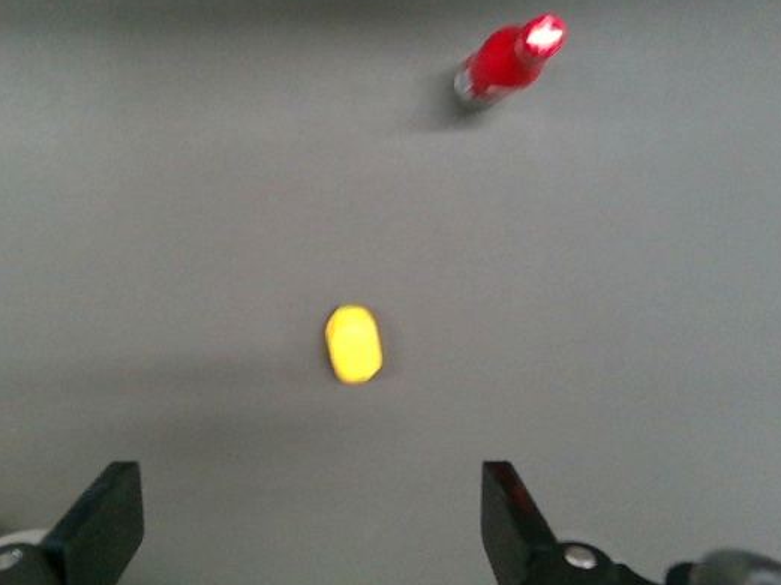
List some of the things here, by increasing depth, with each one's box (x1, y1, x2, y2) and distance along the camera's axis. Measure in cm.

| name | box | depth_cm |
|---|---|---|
| red bottle | [454, 14, 567, 108] | 43.6 |
| yellow oval object | [325, 304, 382, 384] | 57.3 |

